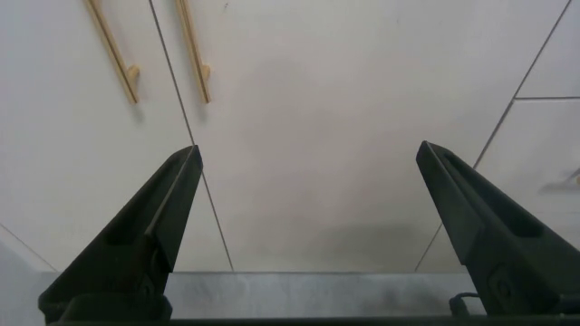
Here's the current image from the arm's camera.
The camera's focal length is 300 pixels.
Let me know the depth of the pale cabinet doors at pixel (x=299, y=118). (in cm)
36.5 centimetres

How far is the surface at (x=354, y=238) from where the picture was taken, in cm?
56.3 centimetres

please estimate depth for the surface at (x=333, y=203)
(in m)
0.486 metres

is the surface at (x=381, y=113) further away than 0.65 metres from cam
nope

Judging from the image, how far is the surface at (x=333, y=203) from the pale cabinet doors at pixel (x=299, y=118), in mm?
182 millimetres

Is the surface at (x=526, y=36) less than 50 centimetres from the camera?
yep

